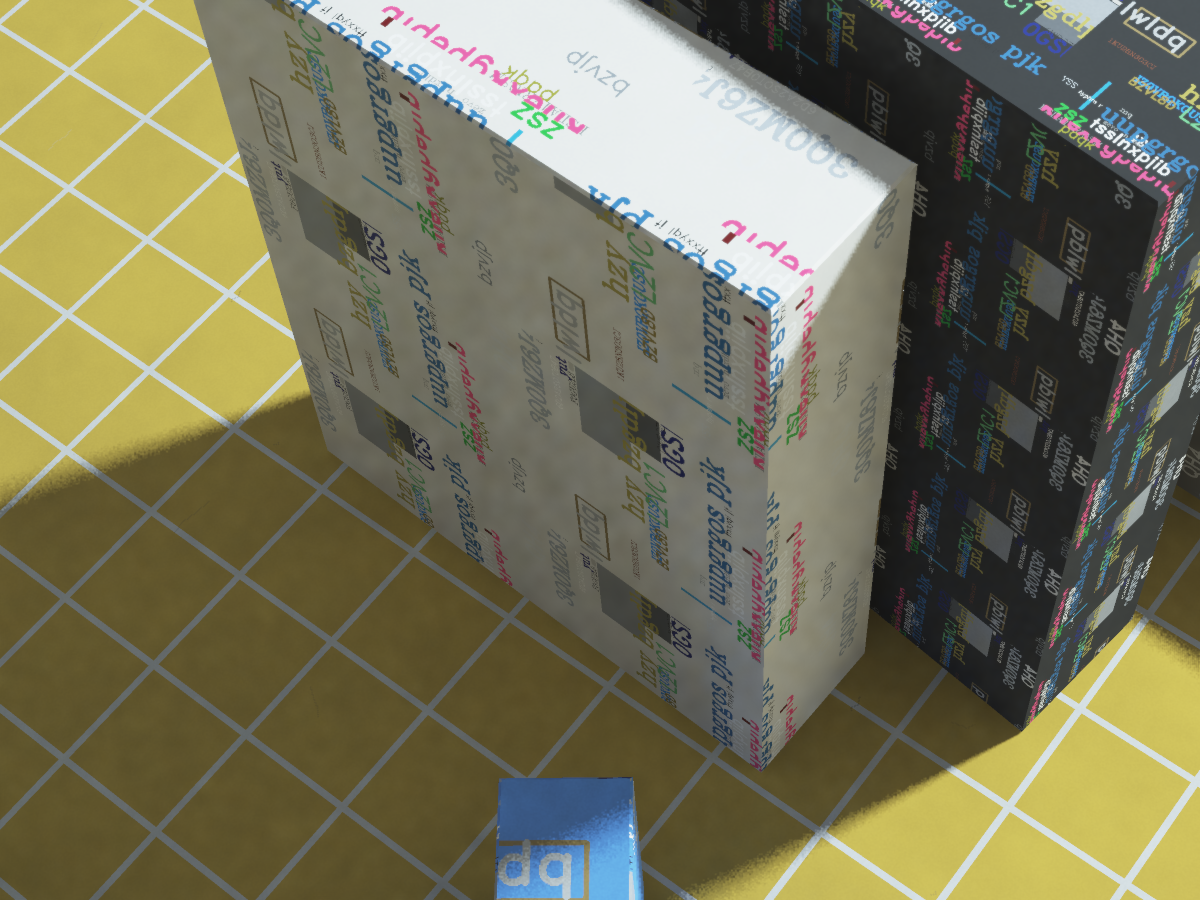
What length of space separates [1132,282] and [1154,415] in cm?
9.2

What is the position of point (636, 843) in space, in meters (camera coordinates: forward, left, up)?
(0.643, -0.011, -0.114)

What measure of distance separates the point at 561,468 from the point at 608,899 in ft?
0.414

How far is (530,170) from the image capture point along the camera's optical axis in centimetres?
53.0

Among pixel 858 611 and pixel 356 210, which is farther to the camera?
pixel 858 611

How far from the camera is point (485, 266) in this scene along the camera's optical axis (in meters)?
0.586

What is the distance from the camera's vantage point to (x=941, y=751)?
71.7cm

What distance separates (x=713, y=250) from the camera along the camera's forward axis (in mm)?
508

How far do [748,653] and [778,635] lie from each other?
12 millimetres

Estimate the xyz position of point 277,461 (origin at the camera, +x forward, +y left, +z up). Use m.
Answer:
(0.789, 0.115, -0.004)

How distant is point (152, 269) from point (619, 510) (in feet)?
0.904

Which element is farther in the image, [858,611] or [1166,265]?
[858,611]

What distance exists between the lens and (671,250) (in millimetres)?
510

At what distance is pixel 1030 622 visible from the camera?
663 mm

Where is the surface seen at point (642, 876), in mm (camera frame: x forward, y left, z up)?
(687, -13, -132)

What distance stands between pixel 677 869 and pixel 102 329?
0.300 metres

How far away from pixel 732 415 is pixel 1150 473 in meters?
0.150

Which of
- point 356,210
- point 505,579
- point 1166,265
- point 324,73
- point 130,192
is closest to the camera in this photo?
point 1166,265

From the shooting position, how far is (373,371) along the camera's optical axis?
0.701 meters

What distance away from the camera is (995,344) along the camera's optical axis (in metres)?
0.574

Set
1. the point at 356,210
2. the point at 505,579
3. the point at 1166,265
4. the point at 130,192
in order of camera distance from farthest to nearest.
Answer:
the point at 130,192, the point at 505,579, the point at 356,210, the point at 1166,265

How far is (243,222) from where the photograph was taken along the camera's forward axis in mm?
847
